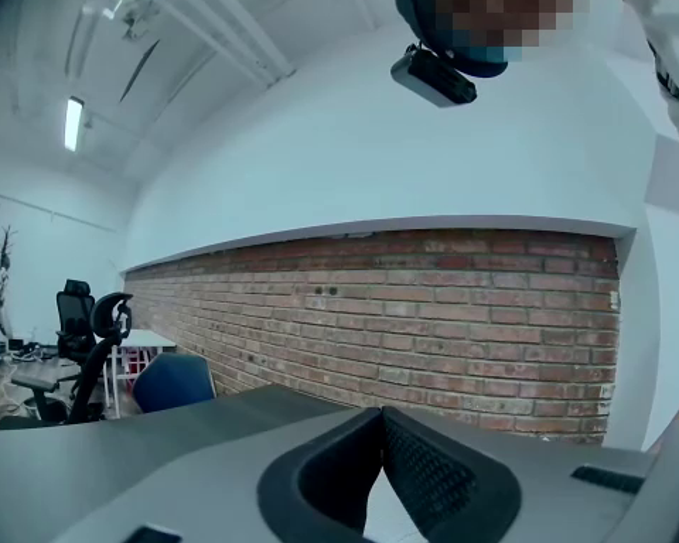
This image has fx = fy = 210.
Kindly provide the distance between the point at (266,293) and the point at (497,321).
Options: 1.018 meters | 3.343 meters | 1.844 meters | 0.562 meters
1.018 meters
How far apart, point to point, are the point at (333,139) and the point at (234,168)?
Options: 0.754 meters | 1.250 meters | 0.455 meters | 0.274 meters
0.754 meters
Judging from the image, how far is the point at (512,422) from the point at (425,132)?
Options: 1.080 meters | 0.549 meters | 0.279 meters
1.080 meters
